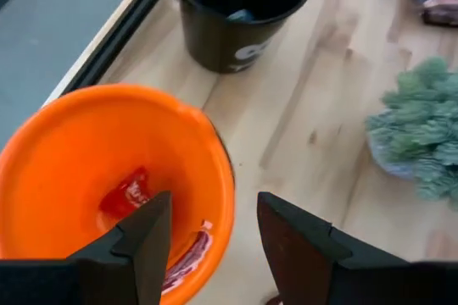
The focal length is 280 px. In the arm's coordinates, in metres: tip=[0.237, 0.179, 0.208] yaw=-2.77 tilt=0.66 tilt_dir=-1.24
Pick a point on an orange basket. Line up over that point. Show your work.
Orange basket: pixel (115, 128)
Where the gripper would land: (199, 223)
Offset right in the picture ≈ -0.074 m
Offset up in the picture ≈ 0.081 m
Picture right, in the arm's axes = (cos(yaw), sin(yaw)) = (cos(-2.77), sin(-2.77)) = (-0.932, -0.363)
Picture up, in the arm's axes = (-sin(yaw), cos(yaw)) = (0.363, -0.932)
Move = offset right * picture right + offset up * picture up = -0.074 * (-0.932, -0.363) + 0.081 * (0.363, -0.932) = (0.098, -0.049) m
Target = tip + move = (0.237, 0.179) + (0.098, -0.049) = (0.335, 0.130) m
Distance to move = sqrt(0.098^2 + (-0.049)^2) = 0.110 m
Lined up already (within 0.02 m)? 0.110 >= 0.02, so no
